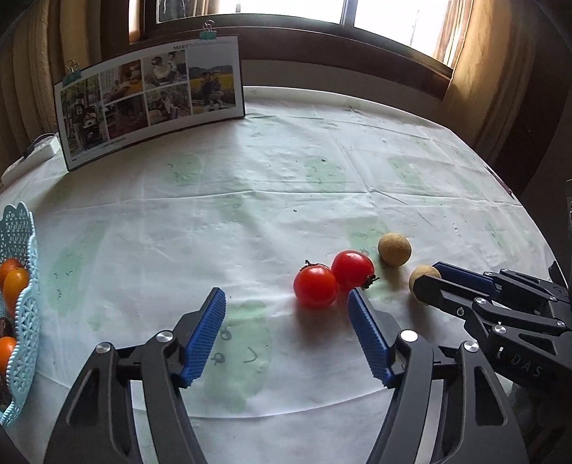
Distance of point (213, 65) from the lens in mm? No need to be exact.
Roughly 255 millimeters.

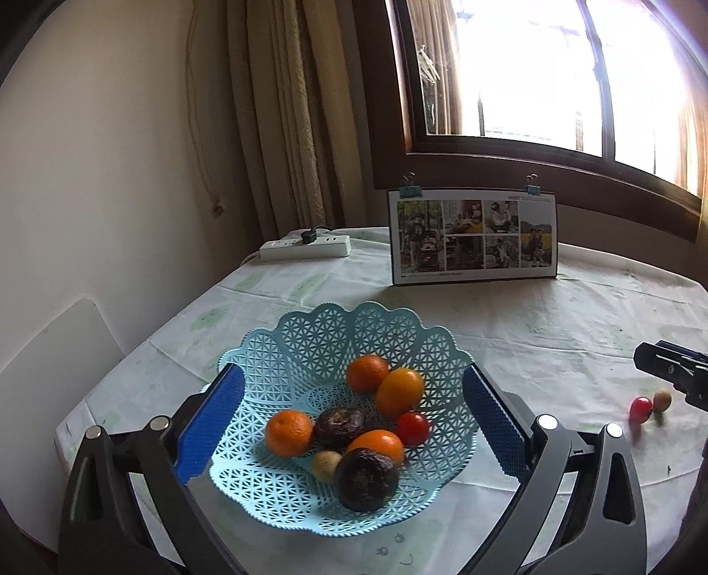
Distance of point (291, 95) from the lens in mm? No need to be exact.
Roughly 609 millimeters.

